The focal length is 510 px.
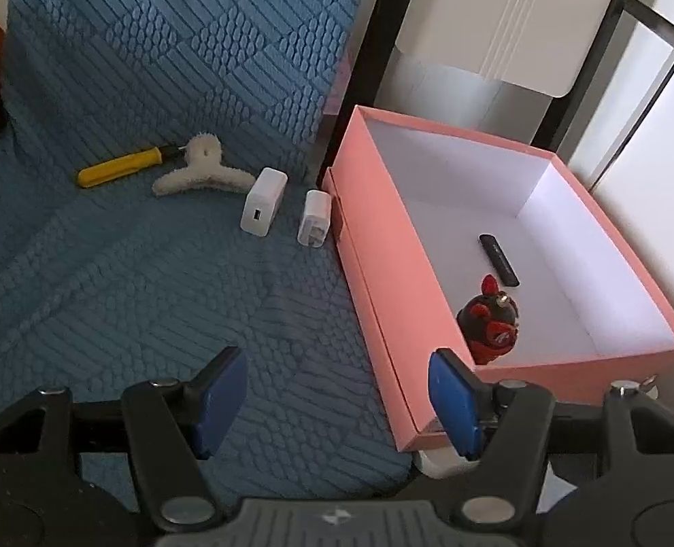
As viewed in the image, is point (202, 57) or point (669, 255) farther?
point (669, 255)

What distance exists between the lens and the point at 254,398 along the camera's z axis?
1.349ft

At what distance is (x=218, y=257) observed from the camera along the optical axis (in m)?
0.50

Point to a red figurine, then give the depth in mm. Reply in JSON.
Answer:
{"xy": [490, 327], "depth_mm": 436}

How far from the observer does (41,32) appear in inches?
15.93

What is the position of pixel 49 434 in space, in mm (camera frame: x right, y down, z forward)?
(-50, 29, 77)

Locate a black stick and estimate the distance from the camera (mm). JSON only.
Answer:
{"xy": [498, 259], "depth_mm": 628}

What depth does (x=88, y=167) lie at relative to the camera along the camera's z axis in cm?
50.5

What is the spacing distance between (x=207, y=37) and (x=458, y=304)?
0.39 metres

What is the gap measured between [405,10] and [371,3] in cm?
4.7

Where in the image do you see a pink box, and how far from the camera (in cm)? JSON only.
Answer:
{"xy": [381, 249], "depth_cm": 46.9}

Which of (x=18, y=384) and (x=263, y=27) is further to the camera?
(x=263, y=27)

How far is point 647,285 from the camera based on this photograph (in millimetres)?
509

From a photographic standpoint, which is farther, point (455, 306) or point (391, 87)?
point (391, 87)

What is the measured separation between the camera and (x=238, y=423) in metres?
0.39

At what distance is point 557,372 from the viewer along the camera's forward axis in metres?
0.37

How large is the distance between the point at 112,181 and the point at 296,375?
29.3 cm

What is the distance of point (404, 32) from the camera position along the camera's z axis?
53.4 cm

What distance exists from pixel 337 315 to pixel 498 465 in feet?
1.41

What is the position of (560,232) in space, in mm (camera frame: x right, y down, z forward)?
(301, -52, 649)
